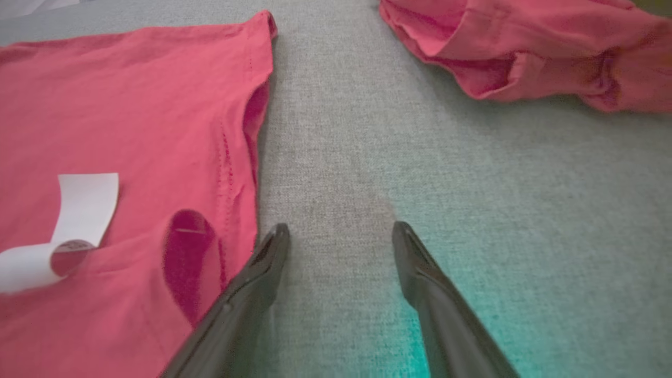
Question: Please report the distance between the lens and the spot at pixel [482, 223]. Answer in cm.
Answer: 10.4

Question: Please report the distance between the lens and the spot at pixel [269, 232]. Answer in cm.
Answer: 9.6

Question: Please report the distance between the lens and the spot at pixel [427, 83]. Answer in cm.
Answer: 14.0

Question: Please report the distance between the lens and the spot at pixel [83, 236]. Answer in cm.
Answer: 10.1

Question: Please report the distance between the lens and the spot at pixel [90, 313]. Answer in cm.
Answer: 8.6

